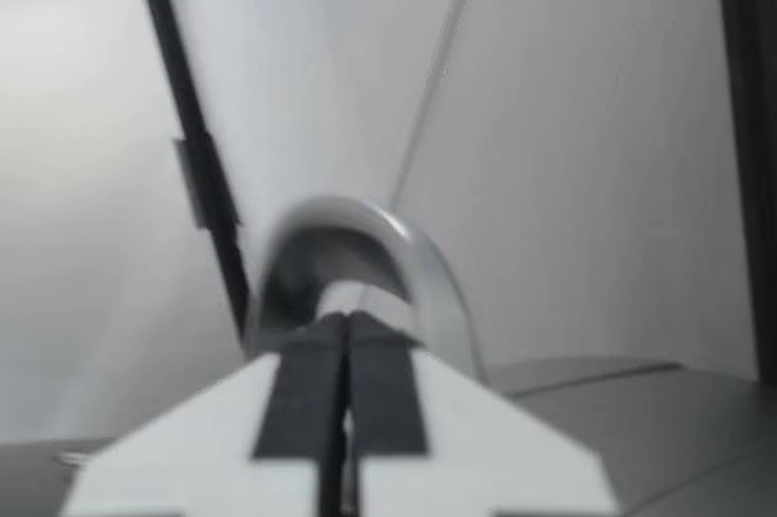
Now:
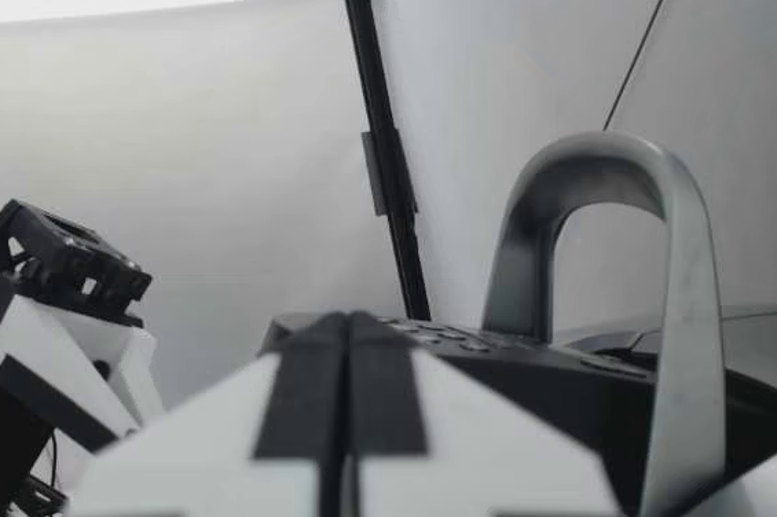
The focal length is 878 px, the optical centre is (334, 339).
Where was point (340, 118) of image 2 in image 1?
[147, 124]
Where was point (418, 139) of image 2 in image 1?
[233, 145]
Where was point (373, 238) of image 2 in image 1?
[194, 255]
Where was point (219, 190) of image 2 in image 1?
[14, 210]
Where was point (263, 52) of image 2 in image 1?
[53, 52]
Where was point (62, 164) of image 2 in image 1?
out of view
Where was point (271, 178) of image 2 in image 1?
[74, 193]
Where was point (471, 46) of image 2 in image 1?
[275, 43]
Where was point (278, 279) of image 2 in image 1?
[91, 306]
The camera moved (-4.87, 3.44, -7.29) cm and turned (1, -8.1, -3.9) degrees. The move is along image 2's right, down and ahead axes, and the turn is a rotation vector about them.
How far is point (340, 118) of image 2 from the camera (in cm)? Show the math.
In image 1: (147, 124)
Lens distortion: small
With the camera's turn undone = (147, 124) rotated by (-1, 8.1, 3.9) degrees = (288, 136)
Shift in x = 288 - 340 = -52 px
Pixels from centre = 288 - 334 = -46 px
Depth = (focal length · move right - pixels from centre · move ahead) / shift = (878 · (-4.87) - (-46) · (-7.29)) / (-52) = (-4275.86 - 335.34) / (-52) = -4611.2 / (-52) = 88.7 cm
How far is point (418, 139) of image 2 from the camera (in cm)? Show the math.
In image 1: (233, 145)
Lens distortion: small
With the camera's turn undone = (233, 145) rotated by (-1, 8.1, 3.9) degrees = (370, 160)
Shift in x = 370 - 418 = -48 px
Pixels from centre = 370 - 334 = 36 px
Depth = (focal length · move right - pixels from centre · move ahead) / shift = (878 · (-4.87) - 36 · (-7.29)) / (-48) = (-4275.86 - (-262.44)) / (-48) = -4013.42 / (-48) = 83.6 cm
